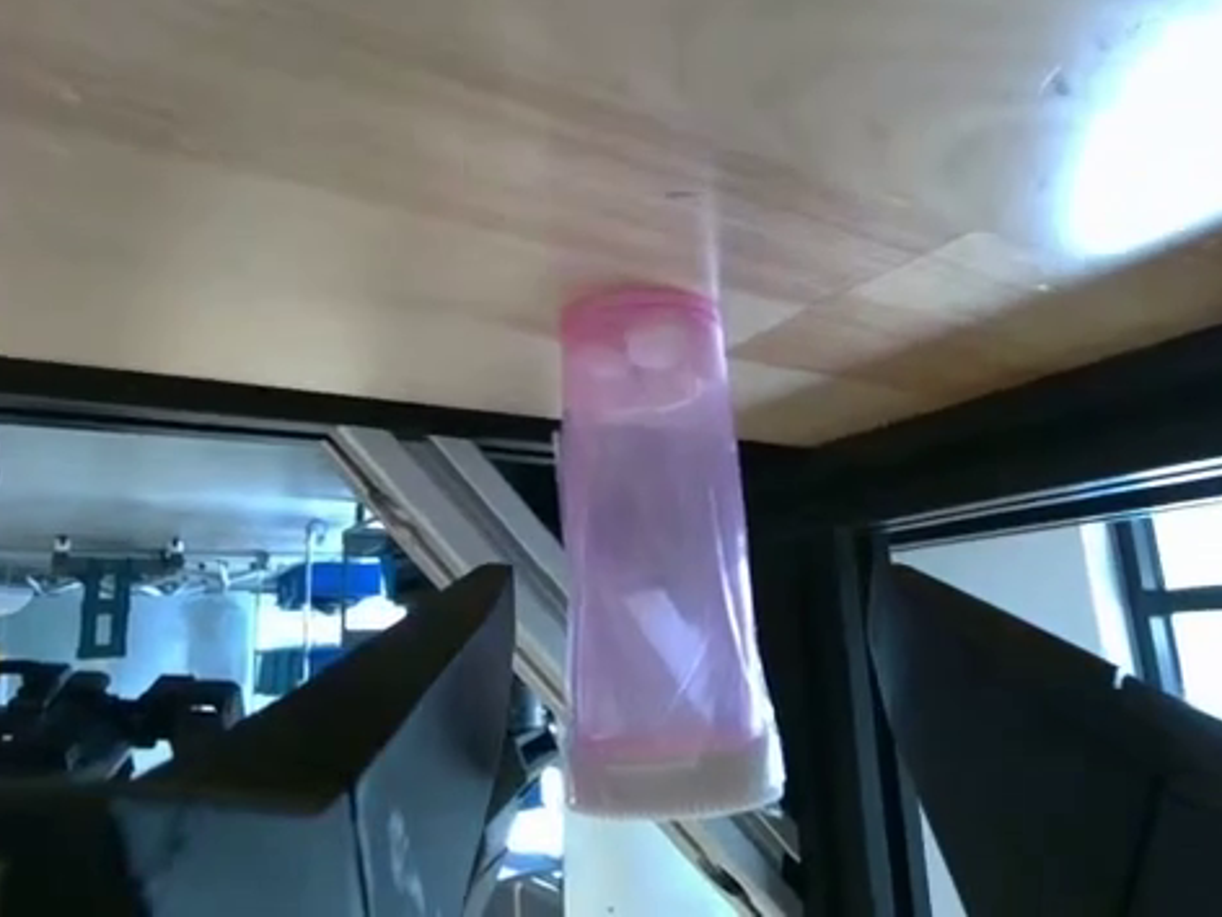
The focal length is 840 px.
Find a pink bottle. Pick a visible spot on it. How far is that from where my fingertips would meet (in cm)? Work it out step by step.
Where the fingertips would meet: pixel (705, 588), depth ~ 10.9 cm
Pink bottle: pixel (671, 736), depth ~ 9.4 cm
Forward = object depth - fingertip depth = 9.4 - 10.9 = -1.5 cm
Right of the fingertips ~ -0.5 cm
Down from the fingertips ~ 1.5 cm
Total distance = sqrt(forward**2 + right**2 + down**2) = sqrt((-1.5)**2 + (-0.5)**2 + 1.5**2) = 2.2 cm
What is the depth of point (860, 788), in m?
0.183
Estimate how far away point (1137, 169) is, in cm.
8.7
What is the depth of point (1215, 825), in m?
0.053
